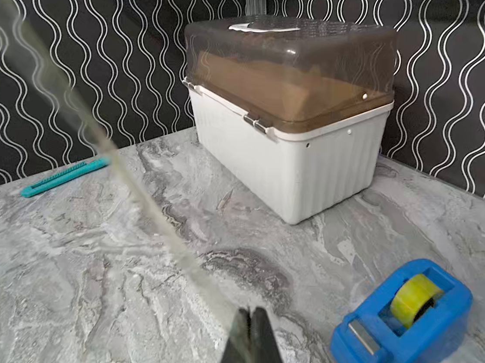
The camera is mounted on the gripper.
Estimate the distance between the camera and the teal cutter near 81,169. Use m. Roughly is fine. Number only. 0.54
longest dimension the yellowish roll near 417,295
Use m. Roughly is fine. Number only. 0.04
